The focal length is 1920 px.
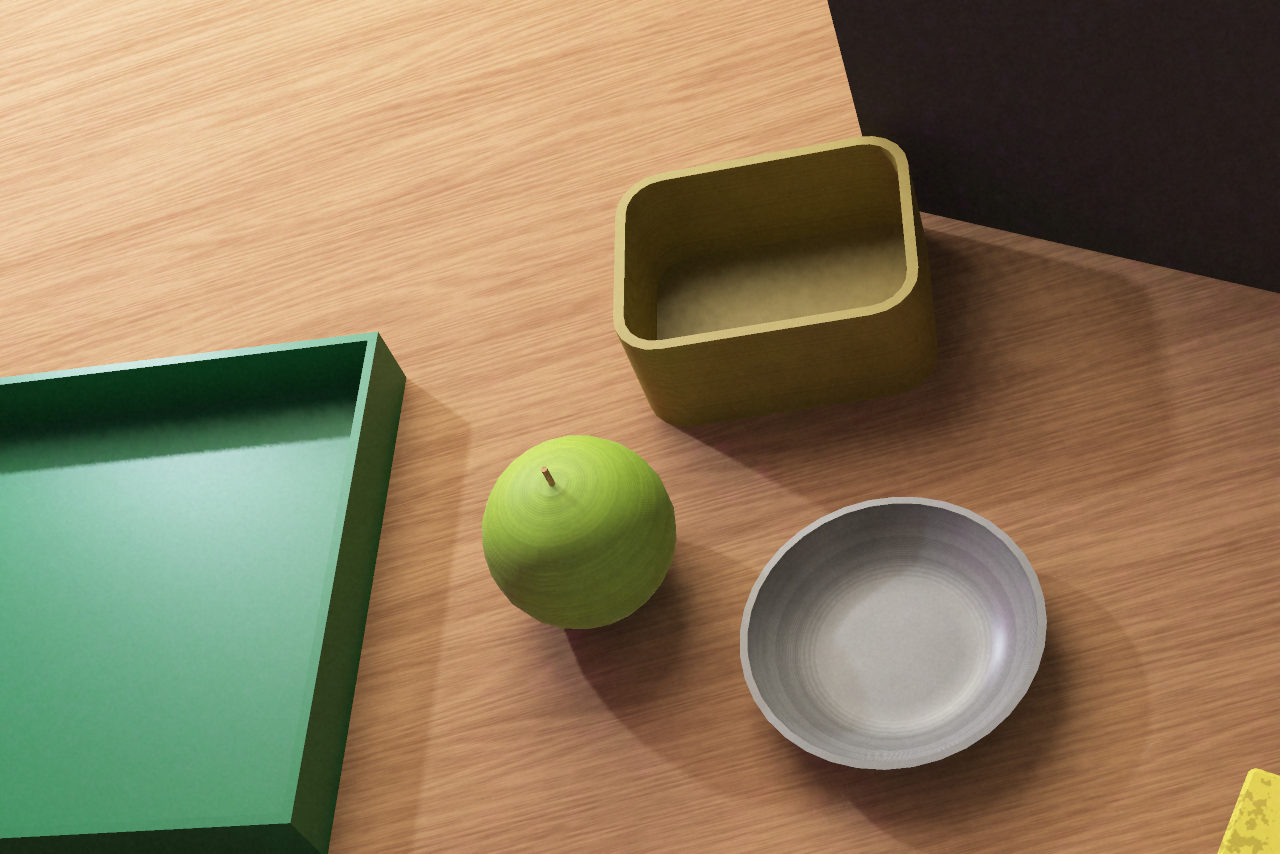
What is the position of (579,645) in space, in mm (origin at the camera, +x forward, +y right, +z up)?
(769, -24, -87)

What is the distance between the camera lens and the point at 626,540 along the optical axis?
0.724m

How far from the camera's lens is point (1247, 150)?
2.349 feet

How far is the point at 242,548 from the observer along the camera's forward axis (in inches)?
33.10

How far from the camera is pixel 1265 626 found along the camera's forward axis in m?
0.695

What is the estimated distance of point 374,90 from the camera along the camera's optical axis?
99.5 centimetres

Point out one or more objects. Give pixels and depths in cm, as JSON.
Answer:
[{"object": "bin", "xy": [773, 270], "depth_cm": 84.9}]

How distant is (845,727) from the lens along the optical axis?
2.331 feet

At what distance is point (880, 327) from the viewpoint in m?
0.761

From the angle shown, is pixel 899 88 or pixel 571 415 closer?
pixel 899 88

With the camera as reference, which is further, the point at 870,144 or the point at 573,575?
the point at 870,144

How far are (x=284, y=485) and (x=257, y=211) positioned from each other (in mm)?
178

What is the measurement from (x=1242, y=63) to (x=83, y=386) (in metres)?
0.528

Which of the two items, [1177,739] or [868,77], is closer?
[1177,739]

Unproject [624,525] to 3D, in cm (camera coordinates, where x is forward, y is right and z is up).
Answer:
(72.4, -0.6, -3.7)

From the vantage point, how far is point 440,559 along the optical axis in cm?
81.2

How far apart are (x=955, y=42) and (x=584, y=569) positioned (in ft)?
0.819

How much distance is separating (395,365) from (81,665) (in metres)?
0.188
